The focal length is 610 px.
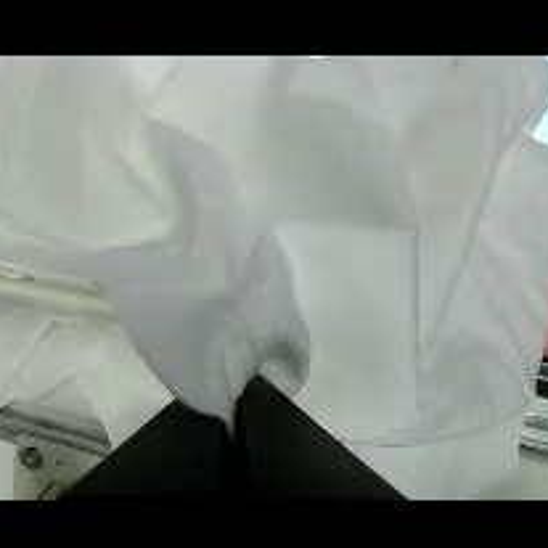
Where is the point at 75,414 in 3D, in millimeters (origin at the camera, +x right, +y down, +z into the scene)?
(-166, 117, 492)

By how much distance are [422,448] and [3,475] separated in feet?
1.19

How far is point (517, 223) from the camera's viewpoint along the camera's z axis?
377 millimetres

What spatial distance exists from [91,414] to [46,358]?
0.06m

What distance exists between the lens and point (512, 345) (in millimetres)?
400

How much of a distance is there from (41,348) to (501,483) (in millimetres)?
364

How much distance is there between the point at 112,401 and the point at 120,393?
0.037 feet

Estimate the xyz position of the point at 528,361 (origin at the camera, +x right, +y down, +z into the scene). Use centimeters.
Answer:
(16.4, 5.7, 40.5)

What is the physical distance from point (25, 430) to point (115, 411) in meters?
0.09

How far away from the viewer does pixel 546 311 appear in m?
0.39

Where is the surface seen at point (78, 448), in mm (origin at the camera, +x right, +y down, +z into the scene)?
(-163, 146, 490)

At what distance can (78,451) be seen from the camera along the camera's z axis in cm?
48.8

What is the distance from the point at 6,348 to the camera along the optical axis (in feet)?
1.58

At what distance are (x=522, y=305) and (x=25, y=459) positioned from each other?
1.345ft

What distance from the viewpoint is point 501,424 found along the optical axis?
1.387ft

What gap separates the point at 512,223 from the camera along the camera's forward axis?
1.234 ft

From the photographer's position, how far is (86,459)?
486mm

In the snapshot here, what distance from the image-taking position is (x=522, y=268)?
1.262 feet
